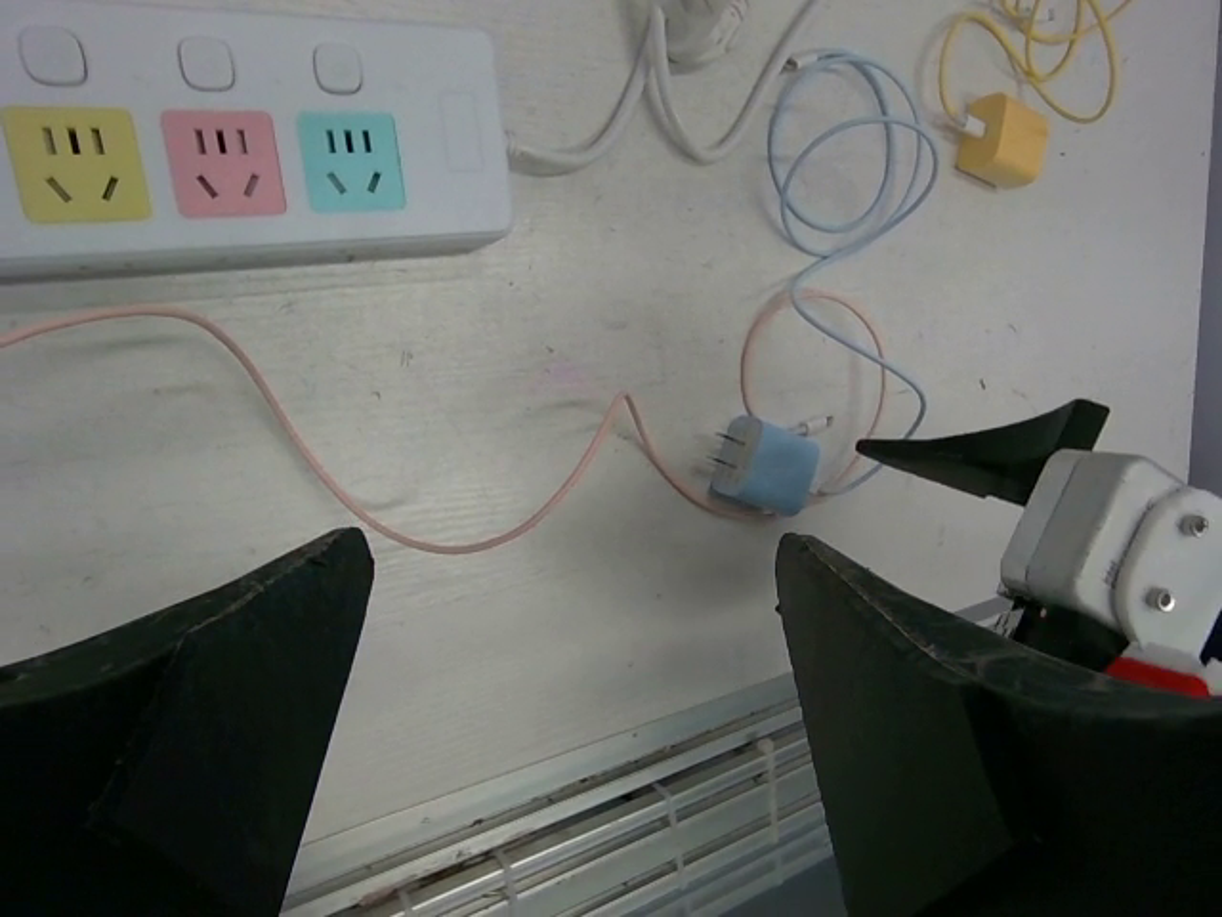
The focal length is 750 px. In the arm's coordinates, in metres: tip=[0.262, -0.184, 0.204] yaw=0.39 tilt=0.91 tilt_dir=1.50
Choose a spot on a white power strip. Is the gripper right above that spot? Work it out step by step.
White power strip: at (180, 138)
Going straight down, the gripper lands at: (361, 466)
Gap right in the picture ≈ -0.063 m
Gap up in the picture ≈ 0.113 m
Picture right, in the arm's axes = (cos(yaw), sin(yaw)) = (cos(0.39), sin(0.39)) = (0.925, 0.380)
Picture up, in the arm's axes = (-sin(yaw), cos(yaw)) = (-0.380, 0.925)
Move = gap right × picture right + gap up × picture up = -0.063 × (0.925, 0.380) + 0.113 × (-0.380, 0.925) = (-0.101, 0.081) m
Goal = tip + move = (0.262, -0.184) + (-0.101, 0.081) = (0.161, -0.103) m
Length of the move = √((-0.101)² + 0.081²) = 0.129 m
Lined up (within 0.02 m)? 0.129 ≥ 0.02, so no
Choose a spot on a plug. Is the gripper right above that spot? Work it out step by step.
Plug: at (766, 463)
Going straight down, the gripper lands at: (361, 466)
Gap right in the picture ≈ 0.191 m
Gap up in the picture ≈ -0.005 m
Picture right, in the arm's axes = (cos(yaw), sin(yaw)) = (cos(0.39), sin(0.39)) = (0.925, 0.380)
Picture up, in the arm's axes = (-sin(yaw), cos(yaw)) = (-0.380, 0.925)
Move = gap right × picture right + gap up × picture up = 0.191 × (0.925, 0.380) + (-0.005) × (-0.380, 0.925) = (0.179, 0.068) m
Goal = tip + move = (0.262, -0.184) + (0.179, 0.068) = (0.441, -0.116) m
Length of the move = √(0.179² + 0.068²) = 0.191 m
Lined up (within 0.02 m)? 0.191 ≥ 0.02, so no
